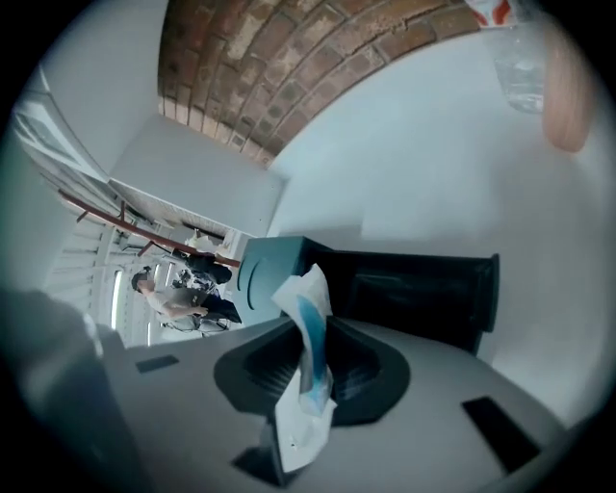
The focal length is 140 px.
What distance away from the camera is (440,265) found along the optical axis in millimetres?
78

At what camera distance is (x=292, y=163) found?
401 mm

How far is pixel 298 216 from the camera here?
0.328m

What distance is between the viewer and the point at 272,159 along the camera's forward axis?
0.497 metres

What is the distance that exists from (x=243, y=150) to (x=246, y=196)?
22.6 centimetres

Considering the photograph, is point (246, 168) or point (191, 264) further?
point (191, 264)

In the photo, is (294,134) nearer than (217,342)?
No

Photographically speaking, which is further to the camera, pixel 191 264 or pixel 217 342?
pixel 191 264

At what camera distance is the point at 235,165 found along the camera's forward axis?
387mm

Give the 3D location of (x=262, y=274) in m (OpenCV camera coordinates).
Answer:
(-0.073, 0.042, 0.204)

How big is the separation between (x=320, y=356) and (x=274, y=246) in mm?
148

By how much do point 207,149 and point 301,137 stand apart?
285 millimetres

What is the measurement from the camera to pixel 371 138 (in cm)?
21.6

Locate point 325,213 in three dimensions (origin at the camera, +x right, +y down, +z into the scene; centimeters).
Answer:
(2.5, -5.9, 25.6)

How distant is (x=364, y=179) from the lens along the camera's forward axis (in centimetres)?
20.8

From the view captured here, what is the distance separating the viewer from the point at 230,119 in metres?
0.336

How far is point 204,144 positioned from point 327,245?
1.530 feet

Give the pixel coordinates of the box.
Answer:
(423, 282)
